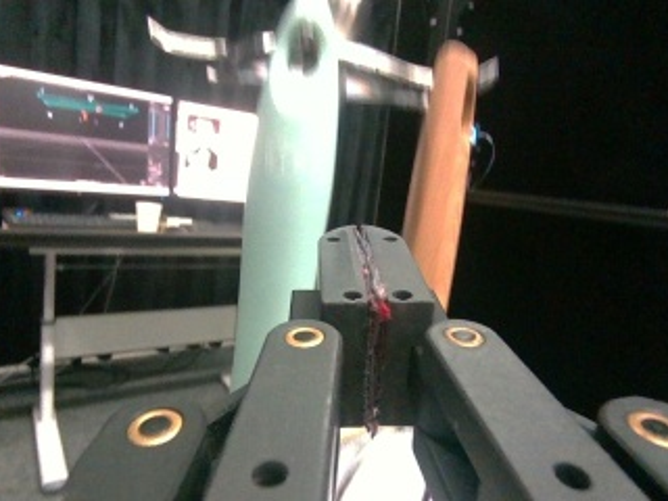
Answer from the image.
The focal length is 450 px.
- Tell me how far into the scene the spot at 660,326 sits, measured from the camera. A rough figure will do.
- 110 cm
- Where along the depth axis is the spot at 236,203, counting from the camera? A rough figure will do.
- 173 cm
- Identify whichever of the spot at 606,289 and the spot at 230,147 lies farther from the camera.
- the spot at 230,147
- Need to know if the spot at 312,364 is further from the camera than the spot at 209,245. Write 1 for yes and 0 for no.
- 0
